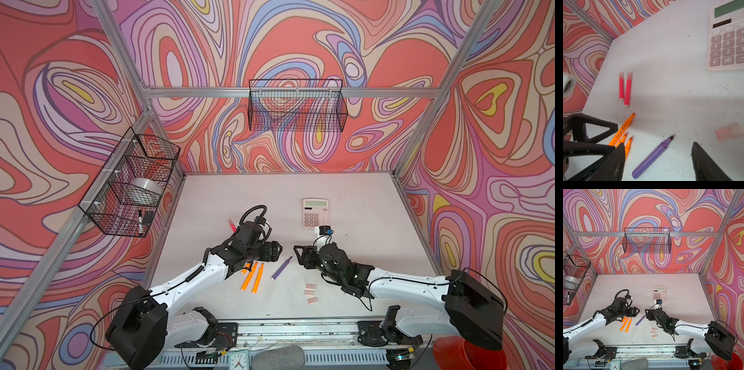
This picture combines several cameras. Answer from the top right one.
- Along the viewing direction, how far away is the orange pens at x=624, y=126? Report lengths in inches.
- 11.4in
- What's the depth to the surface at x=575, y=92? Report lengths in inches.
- 23.0in
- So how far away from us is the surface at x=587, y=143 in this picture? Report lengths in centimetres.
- 12.6cm
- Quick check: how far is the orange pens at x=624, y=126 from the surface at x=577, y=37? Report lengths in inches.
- 24.0in
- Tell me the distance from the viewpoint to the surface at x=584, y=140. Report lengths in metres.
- 0.197m
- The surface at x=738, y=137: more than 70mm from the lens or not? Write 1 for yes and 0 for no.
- 1
